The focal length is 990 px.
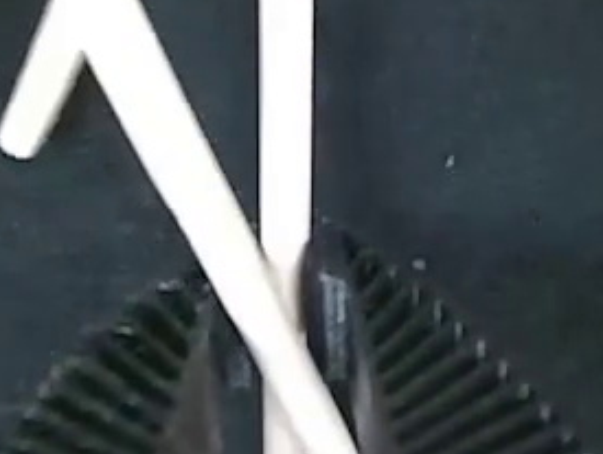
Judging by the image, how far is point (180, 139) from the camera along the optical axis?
124mm

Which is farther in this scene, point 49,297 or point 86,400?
point 49,297

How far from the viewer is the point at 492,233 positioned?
0.439ft

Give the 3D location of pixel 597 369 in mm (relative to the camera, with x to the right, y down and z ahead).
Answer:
(42, 20, 143)

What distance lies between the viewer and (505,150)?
128 millimetres

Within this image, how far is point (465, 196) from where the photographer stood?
131 millimetres

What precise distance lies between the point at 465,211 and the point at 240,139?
0.104 ft

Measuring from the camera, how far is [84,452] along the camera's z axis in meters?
0.097

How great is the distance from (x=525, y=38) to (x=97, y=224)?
61 mm

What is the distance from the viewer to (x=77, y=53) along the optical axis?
0.407ft

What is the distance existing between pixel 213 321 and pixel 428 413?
0.092 feet

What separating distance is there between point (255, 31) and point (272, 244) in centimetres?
2.7

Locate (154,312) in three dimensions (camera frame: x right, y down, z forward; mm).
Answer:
(-16, 9, 114)

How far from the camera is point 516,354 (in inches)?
5.60

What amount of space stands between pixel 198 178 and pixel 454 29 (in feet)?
0.121

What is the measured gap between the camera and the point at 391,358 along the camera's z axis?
4.32 inches

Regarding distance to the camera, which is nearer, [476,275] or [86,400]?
[86,400]

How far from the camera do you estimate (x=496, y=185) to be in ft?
0.429

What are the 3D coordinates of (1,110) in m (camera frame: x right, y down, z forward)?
(-0.038, -0.015, 0.128)

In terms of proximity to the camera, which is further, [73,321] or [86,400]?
[73,321]
